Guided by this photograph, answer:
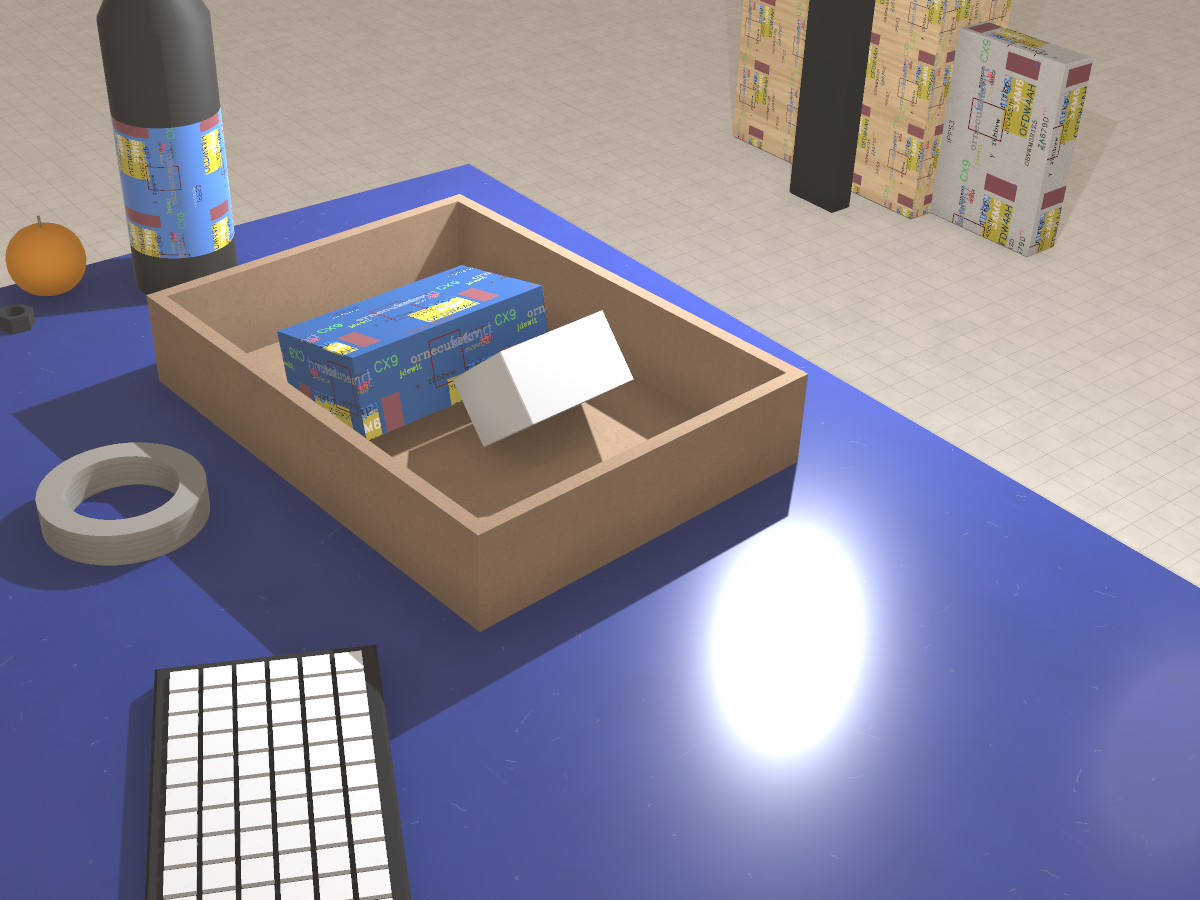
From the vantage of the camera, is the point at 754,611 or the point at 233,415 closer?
the point at 754,611

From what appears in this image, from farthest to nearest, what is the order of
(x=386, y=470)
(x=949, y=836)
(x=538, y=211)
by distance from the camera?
(x=538, y=211), (x=386, y=470), (x=949, y=836)

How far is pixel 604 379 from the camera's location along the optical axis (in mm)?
1118

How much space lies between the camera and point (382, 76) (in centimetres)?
400.0

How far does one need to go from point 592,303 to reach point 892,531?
32.0 cm

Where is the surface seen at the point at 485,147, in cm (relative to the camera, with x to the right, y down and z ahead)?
(-26.9, -71.0, 362.1)

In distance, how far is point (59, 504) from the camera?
1025 mm

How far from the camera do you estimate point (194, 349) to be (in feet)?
3.729

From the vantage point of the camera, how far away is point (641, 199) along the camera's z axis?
3.399m

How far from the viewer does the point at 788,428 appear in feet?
3.644

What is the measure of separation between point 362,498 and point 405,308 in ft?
0.652

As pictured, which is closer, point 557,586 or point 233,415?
point 557,586

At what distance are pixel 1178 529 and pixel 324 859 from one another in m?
1.932

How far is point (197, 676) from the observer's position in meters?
0.898

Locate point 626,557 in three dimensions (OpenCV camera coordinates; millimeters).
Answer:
(18, 72, 1035)

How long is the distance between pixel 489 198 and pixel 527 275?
0.252 metres

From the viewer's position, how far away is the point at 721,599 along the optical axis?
100.0cm
